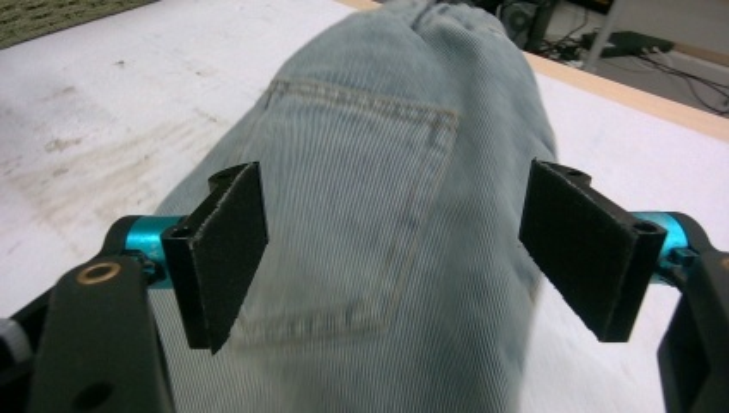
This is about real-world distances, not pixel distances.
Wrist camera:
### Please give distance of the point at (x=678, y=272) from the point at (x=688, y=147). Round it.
approximately 28 centimetres

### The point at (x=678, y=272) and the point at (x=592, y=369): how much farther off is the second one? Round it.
approximately 9 centimetres

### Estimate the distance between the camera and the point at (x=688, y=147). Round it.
approximately 28 centimetres

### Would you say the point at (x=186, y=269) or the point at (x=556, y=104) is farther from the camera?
the point at (x=556, y=104)

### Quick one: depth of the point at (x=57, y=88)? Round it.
approximately 30 centimetres

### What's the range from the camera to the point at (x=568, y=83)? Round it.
approximately 35 centimetres

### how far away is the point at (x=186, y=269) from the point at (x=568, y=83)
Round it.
approximately 38 centimetres

